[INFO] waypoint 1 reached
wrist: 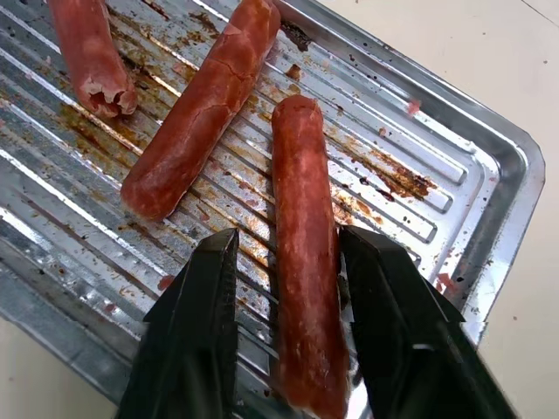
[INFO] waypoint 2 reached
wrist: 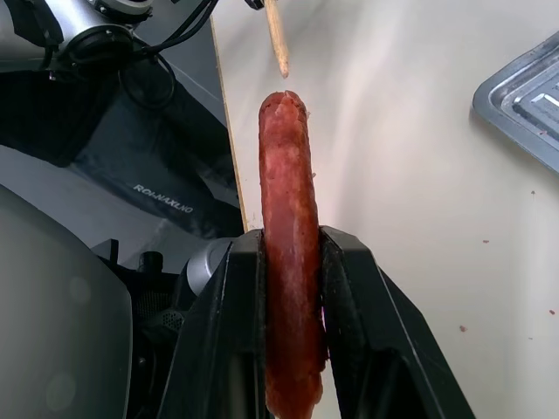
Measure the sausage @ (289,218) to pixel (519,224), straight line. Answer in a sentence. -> The vector from the sausage @ (289,218) to pixel (519,224) has a length of 137 millimetres.
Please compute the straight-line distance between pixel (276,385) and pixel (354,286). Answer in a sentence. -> The vector from pixel (276,385) to pixel (354,286) has a length of 30 millimetres.
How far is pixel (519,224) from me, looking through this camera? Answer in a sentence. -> Relative to the camera, pixel (519,224) sits at a depth of 161 millimetres.
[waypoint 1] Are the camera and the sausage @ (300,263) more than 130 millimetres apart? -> no
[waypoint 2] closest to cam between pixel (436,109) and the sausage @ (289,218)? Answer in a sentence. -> Measured from the camera, the closer of pixel (436,109) and the sausage @ (289,218) is the sausage @ (289,218).
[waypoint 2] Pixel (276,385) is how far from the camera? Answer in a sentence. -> The distance between the lens and pixel (276,385) is 76 millimetres.
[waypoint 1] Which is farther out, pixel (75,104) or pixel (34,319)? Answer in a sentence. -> Comparing pixel (34,319) and pixel (75,104), the more distant object is pixel (75,104).
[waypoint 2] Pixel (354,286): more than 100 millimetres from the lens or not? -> no
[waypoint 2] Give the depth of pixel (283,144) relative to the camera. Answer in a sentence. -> Pixel (283,144) appears at a camera distance of 88 millimetres.
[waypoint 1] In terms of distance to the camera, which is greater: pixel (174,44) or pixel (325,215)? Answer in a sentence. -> Of pixel (174,44) and pixel (325,215), the more distant from the viewpoint is pixel (174,44).
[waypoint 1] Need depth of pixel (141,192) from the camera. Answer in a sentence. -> The picture puts pixel (141,192) at a depth of 99 millimetres.
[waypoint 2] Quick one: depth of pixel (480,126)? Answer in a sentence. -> The distance from the camera to pixel (480,126) is 187 millimetres.
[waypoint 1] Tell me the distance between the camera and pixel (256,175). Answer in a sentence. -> The distance from the camera to pixel (256,175) is 119 millimetres.
